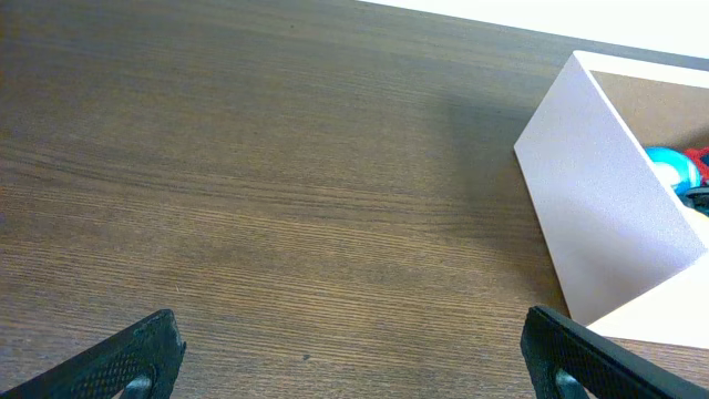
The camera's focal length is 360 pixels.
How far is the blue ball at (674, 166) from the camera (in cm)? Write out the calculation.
True size ≈ 3.7 cm
Opposite edges: (665, 148), (686, 189)
Size in pixels = sqrt((686 - 665)^2 + (189 - 148)^2) = 46 px
Distance from the camera = focal length * true size / size in pixels = 360 * 3.7 / 46 = 29.0 cm
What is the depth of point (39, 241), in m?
0.231
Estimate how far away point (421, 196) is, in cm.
30.1
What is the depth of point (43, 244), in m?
0.230
